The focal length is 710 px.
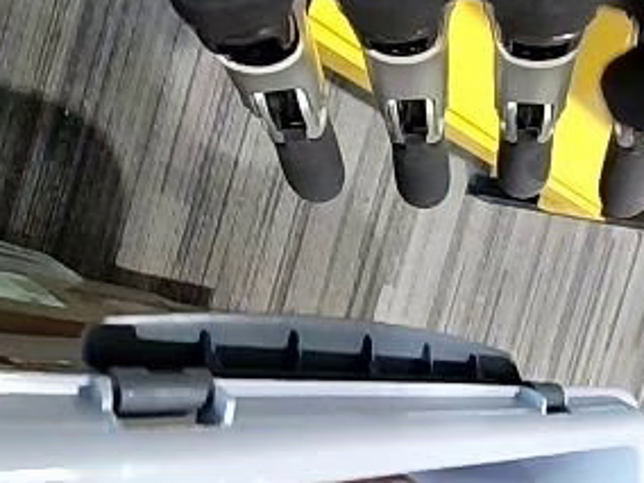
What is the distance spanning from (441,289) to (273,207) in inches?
9.82

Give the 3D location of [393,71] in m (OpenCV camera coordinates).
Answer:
(0.015, -0.034, 0.153)

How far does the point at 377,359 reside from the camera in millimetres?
200

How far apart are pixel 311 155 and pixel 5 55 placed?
397mm

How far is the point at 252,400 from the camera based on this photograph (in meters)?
0.15

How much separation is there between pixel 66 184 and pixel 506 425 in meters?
0.41

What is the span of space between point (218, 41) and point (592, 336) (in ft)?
3.38

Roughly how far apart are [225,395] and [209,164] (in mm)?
475

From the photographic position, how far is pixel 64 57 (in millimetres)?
529

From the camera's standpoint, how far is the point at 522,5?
0.11 meters

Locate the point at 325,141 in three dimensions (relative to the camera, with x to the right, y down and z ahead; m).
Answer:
(0.001, -0.022, 0.168)

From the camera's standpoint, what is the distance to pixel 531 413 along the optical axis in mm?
219

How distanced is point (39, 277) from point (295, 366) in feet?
1.16

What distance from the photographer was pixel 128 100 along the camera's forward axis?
55.7 centimetres

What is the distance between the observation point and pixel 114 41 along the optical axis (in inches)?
21.49

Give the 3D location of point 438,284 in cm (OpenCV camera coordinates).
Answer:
(13.1, 4.9, 80.2)

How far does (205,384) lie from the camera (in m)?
0.14

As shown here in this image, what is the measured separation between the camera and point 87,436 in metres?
0.12
